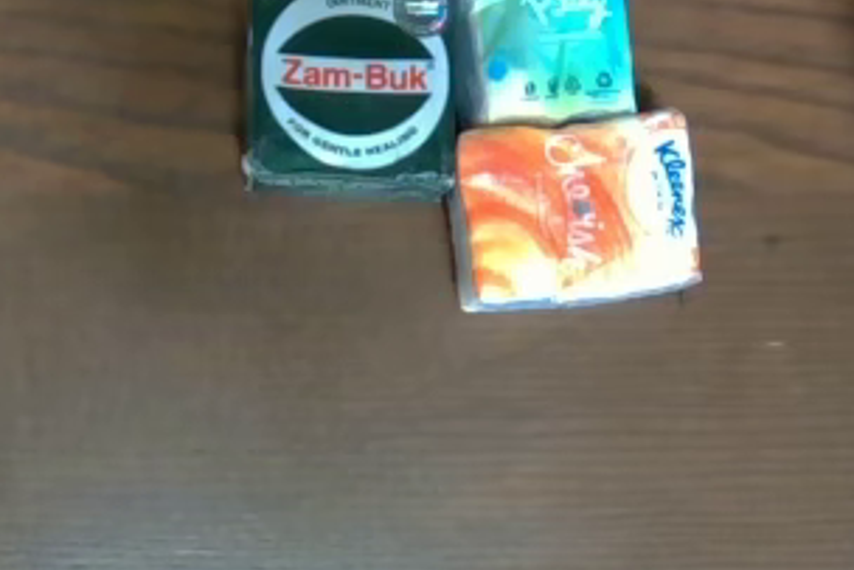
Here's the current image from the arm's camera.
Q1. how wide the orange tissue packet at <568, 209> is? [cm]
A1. 7

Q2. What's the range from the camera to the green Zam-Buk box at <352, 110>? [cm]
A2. 27

